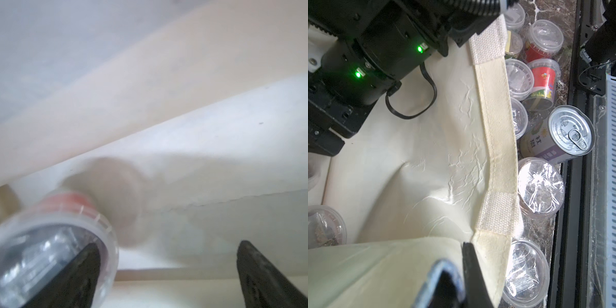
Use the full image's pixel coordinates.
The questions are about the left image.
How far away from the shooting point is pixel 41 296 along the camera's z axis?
0.211 feet

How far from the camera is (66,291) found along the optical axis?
0.069 metres

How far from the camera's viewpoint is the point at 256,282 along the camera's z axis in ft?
0.239

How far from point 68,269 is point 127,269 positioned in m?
0.081

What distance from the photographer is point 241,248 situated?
0.087 metres

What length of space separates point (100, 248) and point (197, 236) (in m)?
0.066

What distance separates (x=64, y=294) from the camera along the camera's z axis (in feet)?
0.225

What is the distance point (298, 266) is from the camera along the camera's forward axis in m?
0.094

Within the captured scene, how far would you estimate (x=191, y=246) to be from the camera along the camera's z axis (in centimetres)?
12.4

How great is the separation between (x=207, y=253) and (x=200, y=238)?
10 millimetres

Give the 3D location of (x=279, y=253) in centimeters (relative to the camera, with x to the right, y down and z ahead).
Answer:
(7.7, 5.7, 9.9)

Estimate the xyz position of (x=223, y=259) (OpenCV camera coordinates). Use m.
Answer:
(0.047, 0.067, 0.113)

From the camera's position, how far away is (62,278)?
72mm
